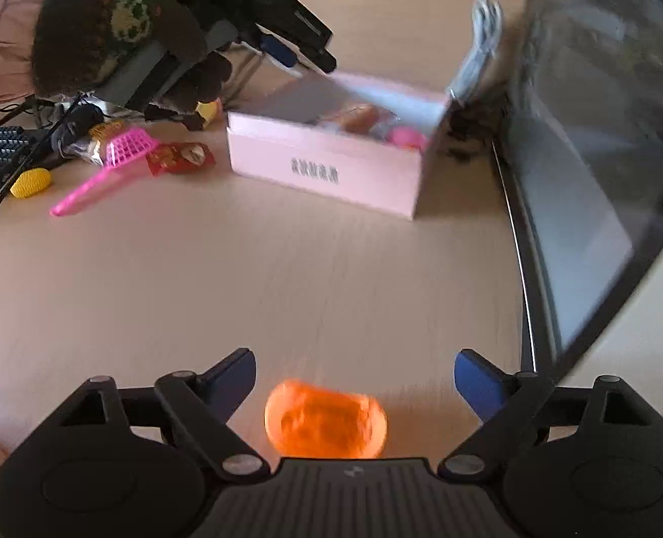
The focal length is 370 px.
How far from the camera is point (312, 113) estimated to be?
47.8 cm

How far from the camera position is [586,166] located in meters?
0.190

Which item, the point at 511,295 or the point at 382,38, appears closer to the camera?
the point at 511,295

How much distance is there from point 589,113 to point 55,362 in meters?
0.416

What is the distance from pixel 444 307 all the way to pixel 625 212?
0.153m

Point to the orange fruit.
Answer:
[326,425]

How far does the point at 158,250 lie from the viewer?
0.301 meters

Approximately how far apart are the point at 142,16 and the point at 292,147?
0.610ft

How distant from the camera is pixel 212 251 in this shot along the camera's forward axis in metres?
0.301

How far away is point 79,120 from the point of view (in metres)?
0.382

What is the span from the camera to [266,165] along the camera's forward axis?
1.184ft

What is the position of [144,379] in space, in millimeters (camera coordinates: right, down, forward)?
(-125, 74, 218)

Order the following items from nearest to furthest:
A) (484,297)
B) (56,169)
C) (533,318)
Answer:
(533,318) < (484,297) < (56,169)

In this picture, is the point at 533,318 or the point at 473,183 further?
the point at 473,183

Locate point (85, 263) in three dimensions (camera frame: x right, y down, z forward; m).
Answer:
(-0.224, -0.003, 0.288)

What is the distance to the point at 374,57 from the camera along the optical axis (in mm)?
463

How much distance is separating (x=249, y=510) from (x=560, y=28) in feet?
1.216

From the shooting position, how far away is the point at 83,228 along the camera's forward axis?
0.320 meters
